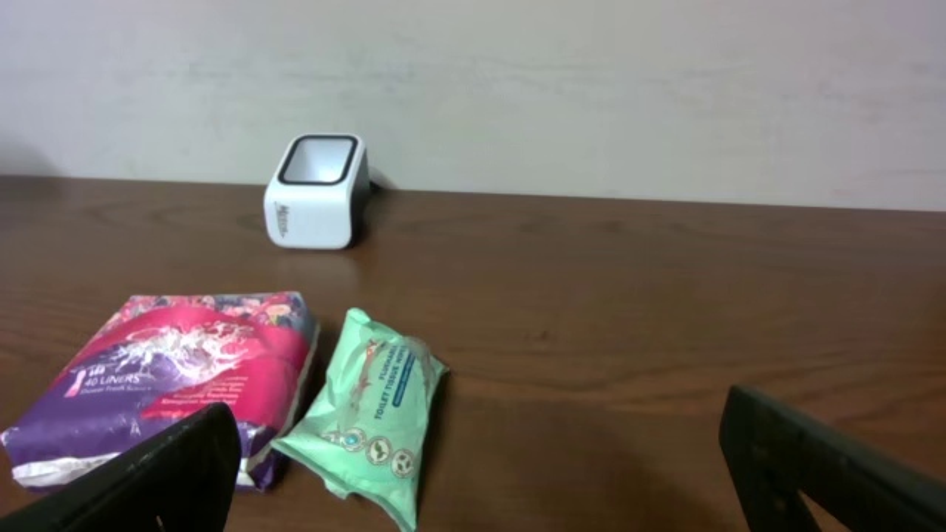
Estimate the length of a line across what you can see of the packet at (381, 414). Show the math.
True size ≈ 10.0 cm
Edge pixels: (338, 497), (419, 342)
Size in pixels = √((419 - 338)² + (497 - 342)²) = 175 px
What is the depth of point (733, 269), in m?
0.440
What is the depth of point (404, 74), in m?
0.538
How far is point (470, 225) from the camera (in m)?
0.525
